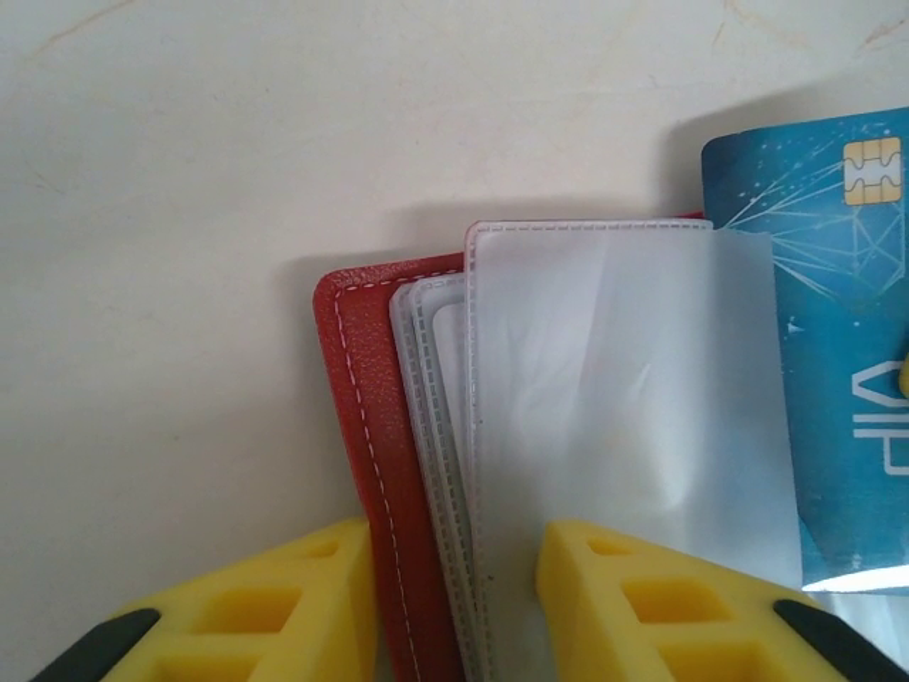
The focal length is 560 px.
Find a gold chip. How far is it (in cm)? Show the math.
Location: (871, 171)
Opposite edges: (873, 139), (873, 203)
Size in pixels = 203 - 139 = 64 px
Real size ≈ 1.1 cm
Depth = focal length * real size / size in pixels = 560 * 1.1 / 64 = 9.6 cm
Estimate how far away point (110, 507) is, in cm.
8.8
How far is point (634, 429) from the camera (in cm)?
9.4
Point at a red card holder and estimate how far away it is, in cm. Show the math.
Location: (362, 426)
Opposite edges: (387, 644), (388, 263)
Size in pixels = sqrt((388 - 387)^2 + (644 - 263)^2) = 381 px
Real size ≈ 6.2 cm
Depth = focal length * real size / size in pixels = 560 * 6.2 / 381 = 9.1 cm
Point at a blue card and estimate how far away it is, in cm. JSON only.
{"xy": [831, 355], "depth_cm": 9.4}
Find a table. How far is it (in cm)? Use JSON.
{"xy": [171, 213], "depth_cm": 9.3}
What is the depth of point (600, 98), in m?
0.114
